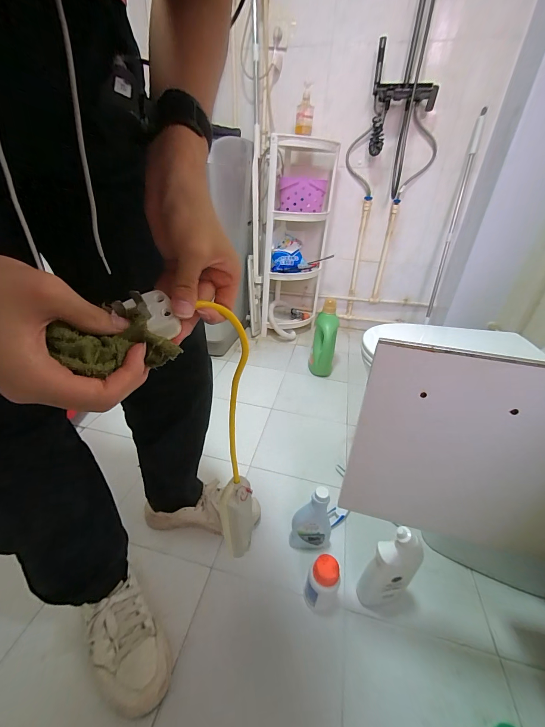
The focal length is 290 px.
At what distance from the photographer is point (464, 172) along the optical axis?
149.1 cm

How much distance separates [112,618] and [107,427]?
509mm

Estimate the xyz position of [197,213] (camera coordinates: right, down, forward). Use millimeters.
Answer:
(-61, -122, 238)

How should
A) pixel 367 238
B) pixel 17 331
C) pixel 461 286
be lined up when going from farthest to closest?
pixel 367 238
pixel 461 286
pixel 17 331

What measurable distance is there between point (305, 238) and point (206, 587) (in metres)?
1.737

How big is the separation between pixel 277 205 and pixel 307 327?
2.391ft

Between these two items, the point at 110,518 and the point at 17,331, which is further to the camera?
the point at 110,518

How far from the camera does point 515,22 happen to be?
4.214 ft

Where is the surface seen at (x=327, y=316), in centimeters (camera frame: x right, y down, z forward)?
(25.7, -21.9, 137.8)

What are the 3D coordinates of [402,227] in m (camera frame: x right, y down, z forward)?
(0.749, -0.779, 1.682)

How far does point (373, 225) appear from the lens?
1.706 m

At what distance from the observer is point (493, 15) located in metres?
1.299

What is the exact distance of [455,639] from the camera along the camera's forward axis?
615 millimetres

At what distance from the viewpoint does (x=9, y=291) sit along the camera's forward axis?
170 mm

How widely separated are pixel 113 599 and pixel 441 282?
6.313 feet

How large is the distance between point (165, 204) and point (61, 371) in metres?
0.155

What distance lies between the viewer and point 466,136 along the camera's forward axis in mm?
1455

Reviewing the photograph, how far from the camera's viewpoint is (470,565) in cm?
71.6

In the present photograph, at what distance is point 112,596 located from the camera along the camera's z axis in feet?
1.717

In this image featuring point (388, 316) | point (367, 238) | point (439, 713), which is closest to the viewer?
point (439, 713)

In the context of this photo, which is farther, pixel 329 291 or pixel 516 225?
pixel 329 291

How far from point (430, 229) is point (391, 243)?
0.206 meters

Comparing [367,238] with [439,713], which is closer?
[439,713]
